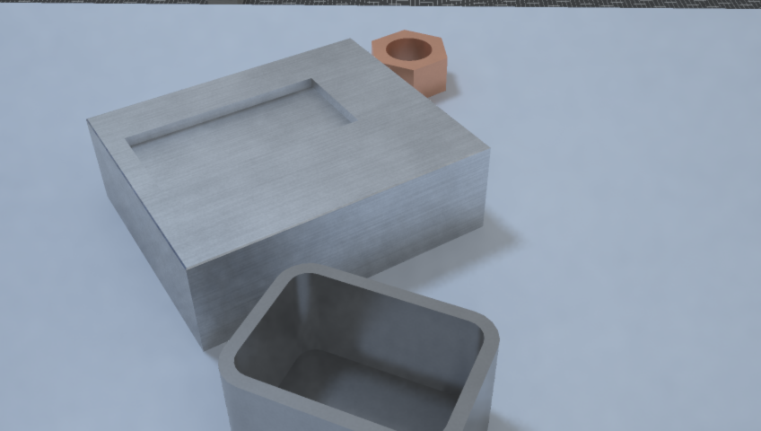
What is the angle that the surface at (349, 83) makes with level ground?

0°

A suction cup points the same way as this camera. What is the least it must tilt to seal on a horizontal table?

50°

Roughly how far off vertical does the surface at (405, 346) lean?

0°

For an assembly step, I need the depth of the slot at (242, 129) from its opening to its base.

0.2 inches

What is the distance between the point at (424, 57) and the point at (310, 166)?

6.1 inches

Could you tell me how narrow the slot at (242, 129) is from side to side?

1.6 inches

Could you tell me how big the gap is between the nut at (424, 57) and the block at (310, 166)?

0.8 inches

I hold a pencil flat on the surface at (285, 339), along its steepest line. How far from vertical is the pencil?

0°

